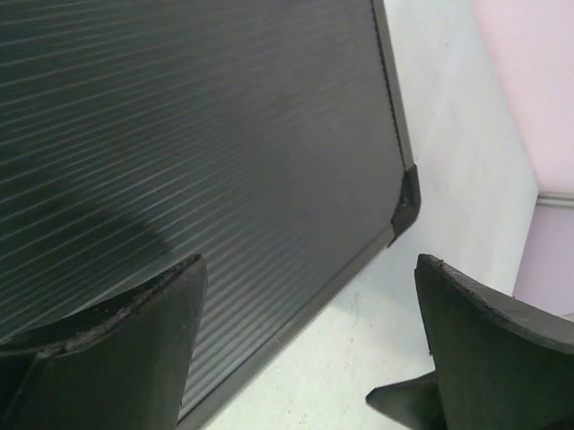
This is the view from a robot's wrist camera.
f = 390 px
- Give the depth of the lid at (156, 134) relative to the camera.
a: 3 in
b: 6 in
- b: 6 in
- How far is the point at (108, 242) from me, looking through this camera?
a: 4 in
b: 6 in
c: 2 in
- b: 6 in
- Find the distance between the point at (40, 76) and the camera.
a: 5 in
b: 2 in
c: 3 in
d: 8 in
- a: 5 in
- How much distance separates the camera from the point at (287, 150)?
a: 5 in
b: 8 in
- b: 8 in
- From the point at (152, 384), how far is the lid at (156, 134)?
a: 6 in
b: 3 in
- b: 3 in
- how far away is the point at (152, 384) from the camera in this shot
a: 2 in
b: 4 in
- b: 4 in
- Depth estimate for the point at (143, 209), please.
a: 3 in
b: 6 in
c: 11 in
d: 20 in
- b: 6 in
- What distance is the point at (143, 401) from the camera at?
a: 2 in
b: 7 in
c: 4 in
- c: 4 in
